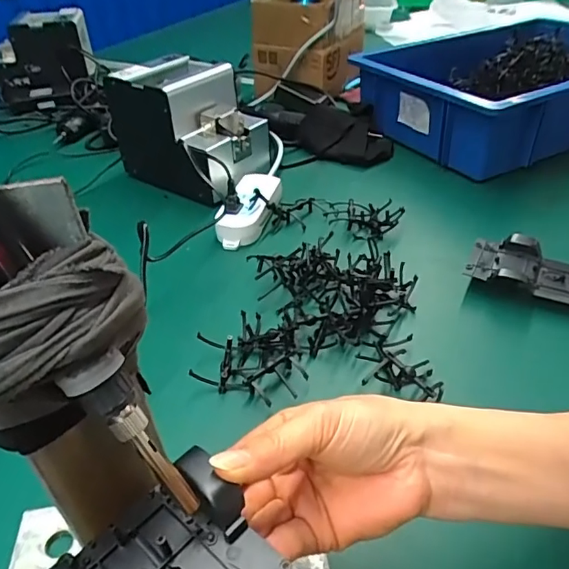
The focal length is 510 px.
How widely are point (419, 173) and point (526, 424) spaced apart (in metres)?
0.532

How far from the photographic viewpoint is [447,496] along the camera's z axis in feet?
0.824

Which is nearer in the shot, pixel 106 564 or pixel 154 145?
pixel 106 564

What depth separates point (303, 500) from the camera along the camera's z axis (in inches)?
10.10

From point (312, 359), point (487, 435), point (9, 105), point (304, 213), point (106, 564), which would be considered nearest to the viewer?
point (106, 564)

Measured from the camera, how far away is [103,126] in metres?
0.884

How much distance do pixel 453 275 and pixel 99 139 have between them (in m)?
0.623

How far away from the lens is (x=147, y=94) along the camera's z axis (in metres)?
0.655

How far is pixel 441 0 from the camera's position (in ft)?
4.642

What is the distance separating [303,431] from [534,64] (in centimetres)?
85.4

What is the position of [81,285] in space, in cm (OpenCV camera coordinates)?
(-7.1, 0.0, 17.9)

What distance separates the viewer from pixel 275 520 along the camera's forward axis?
0.797ft

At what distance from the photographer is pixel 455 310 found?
499mm

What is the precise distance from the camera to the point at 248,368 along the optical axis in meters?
0.445

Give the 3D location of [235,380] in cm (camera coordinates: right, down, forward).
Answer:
(-4.2, 8.2, 43.8)

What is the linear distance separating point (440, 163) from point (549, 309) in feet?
1.113

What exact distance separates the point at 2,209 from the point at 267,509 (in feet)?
0.579

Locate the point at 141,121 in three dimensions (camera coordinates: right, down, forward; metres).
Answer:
(-0.192, -0.220, 0.694)

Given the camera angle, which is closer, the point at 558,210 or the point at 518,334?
the point at 518,334

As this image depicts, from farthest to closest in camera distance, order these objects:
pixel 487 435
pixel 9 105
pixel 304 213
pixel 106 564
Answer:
1. pixel 9 105
2. pixel 304 213
3. pixel 487 435
4. pixel 106 564

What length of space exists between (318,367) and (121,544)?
0.263m

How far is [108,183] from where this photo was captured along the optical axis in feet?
2.425

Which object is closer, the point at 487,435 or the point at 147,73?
the point at 487,435
